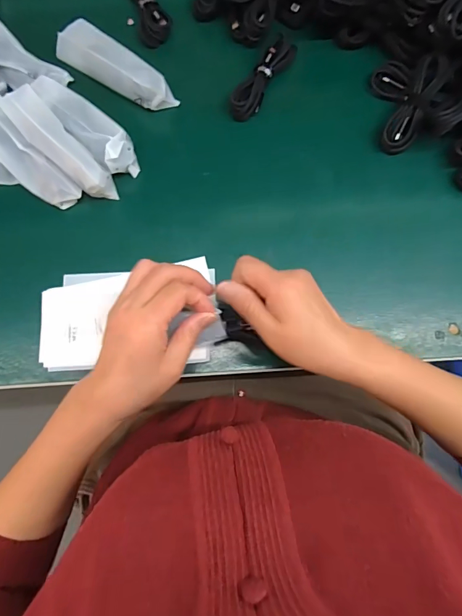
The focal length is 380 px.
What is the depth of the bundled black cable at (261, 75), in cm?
44.1
